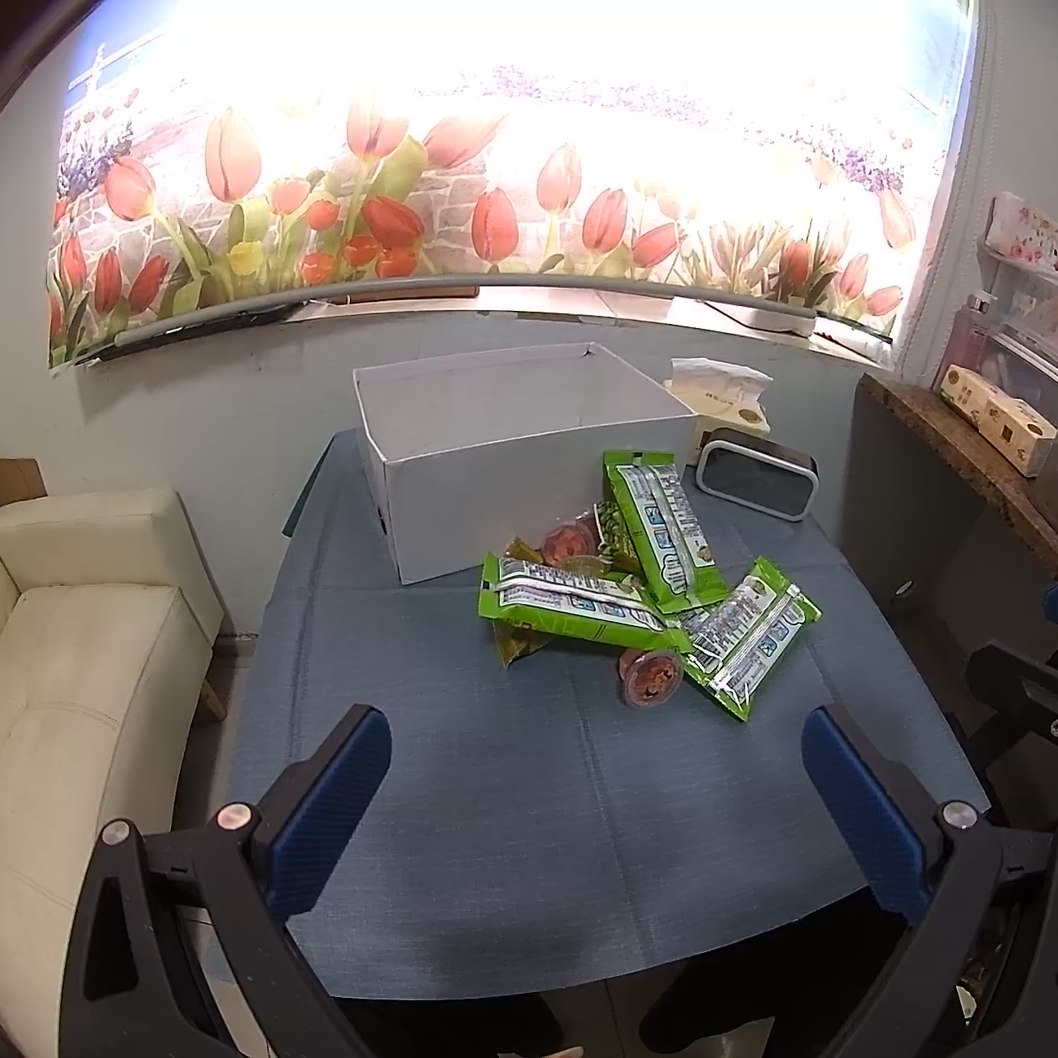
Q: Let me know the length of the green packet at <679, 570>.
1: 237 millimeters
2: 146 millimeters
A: 2
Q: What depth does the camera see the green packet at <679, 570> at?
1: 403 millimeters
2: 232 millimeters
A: 1
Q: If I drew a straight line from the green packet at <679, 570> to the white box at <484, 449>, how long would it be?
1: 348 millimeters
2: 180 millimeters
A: 2
